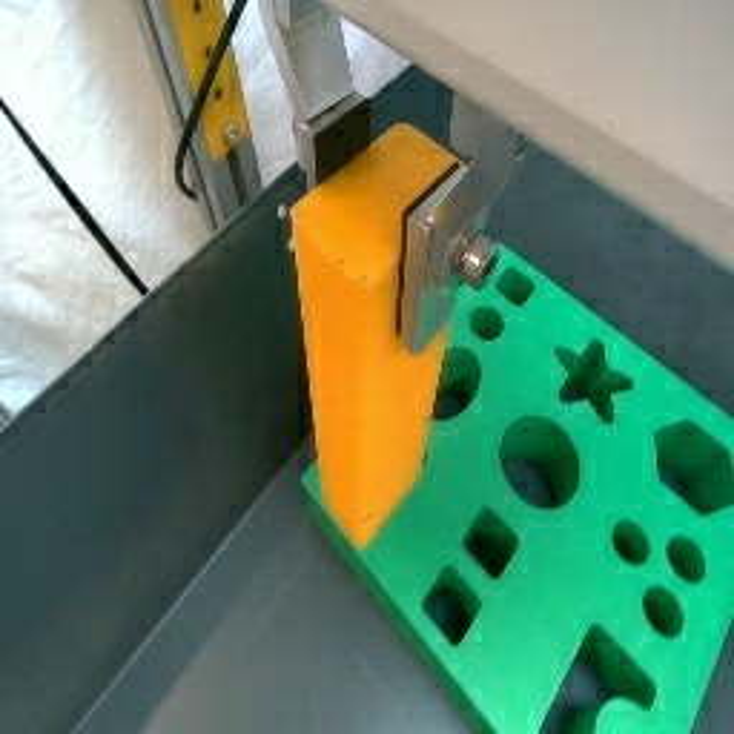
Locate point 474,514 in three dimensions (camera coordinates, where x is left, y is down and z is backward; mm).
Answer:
(-74, 71, -285)

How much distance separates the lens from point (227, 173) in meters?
0.315

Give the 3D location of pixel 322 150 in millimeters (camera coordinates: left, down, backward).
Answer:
(11, -47, -130)

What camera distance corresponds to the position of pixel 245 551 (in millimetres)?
329

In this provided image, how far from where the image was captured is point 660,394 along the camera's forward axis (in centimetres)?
31.7

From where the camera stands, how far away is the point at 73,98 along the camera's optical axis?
27.0 centimetres

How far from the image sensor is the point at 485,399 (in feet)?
1.051

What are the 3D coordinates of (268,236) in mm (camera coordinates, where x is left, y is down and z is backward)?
(59, -64, -290)

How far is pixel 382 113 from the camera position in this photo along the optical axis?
329 mm

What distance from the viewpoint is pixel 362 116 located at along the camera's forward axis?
13.4 centimetres

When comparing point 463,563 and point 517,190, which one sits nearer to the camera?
point 463,563

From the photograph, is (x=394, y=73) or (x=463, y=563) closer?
(x=463, y=563)

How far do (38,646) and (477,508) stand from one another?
0.266m

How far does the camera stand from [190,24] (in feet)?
0.821

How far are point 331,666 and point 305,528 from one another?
7.4 cm

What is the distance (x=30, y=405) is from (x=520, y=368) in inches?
11.98

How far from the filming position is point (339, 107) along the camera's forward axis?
0.132 metres

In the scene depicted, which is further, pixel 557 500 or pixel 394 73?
pixel 394 73

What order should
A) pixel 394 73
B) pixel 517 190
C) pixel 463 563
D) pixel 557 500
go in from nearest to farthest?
1. pixel 463 563
2. pixel 557 500
3. pixel 517 190
4. pixel 394 73

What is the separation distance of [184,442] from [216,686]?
0.403 ft

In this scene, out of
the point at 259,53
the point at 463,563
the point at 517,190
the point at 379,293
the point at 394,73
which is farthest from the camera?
the point at 394,73

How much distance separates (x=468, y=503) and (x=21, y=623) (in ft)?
0.862

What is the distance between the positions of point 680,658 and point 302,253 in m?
0.269
